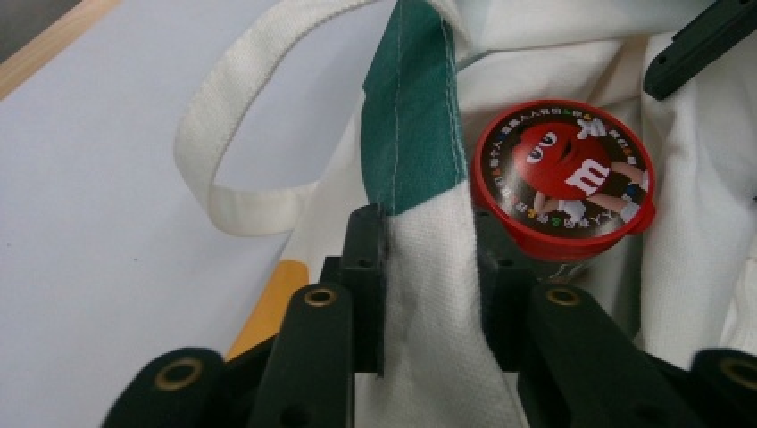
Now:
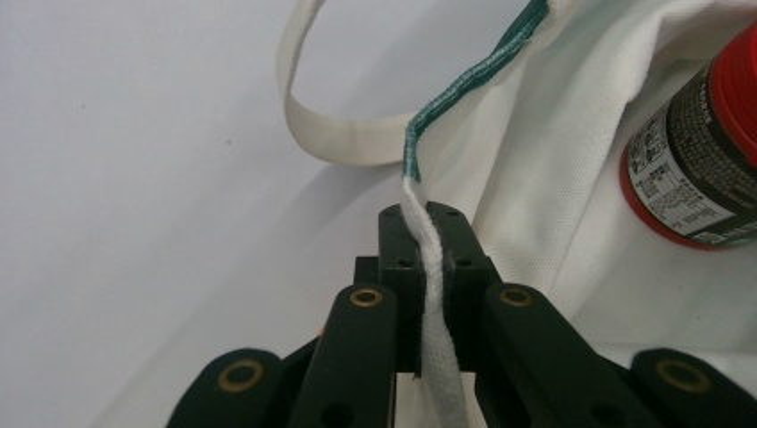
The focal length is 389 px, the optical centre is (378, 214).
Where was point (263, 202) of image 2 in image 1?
[167, 309]
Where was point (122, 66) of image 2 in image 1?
[47, 204]
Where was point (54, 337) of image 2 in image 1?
out of view
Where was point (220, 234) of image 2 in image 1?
[130, 343]
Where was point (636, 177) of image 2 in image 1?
hidden
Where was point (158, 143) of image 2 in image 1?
[77, 269]
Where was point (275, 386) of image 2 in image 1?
on the gripper
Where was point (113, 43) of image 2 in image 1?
[40, 185]
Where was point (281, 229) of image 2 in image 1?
[182, 331]
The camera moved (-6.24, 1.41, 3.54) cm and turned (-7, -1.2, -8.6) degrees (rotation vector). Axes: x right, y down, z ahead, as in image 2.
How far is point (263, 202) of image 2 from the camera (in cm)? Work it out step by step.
In image 1: (167, 309)
Lens distortion: small
Corrected for the turn = (167, 309) rotated by (7, 1.2, 8.6) degrees = (173, 228)
Shift in x = 173 − 263 = -90 px
Pixels from centre = 173 − 378 = -205 px
Depth = (focal length × move right − pixels from centre × move ahead) / shift = (389 × (-6.24) − (-205) × 3.54) / (-90) = (-2427.36 − (-725.7)) / (-90) = -1701.66 / (-90) = 18.9 cm
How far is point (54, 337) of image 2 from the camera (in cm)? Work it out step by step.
In image 1: out of view, so can't triangulate
Depth by eye ≈ 16.8 cm
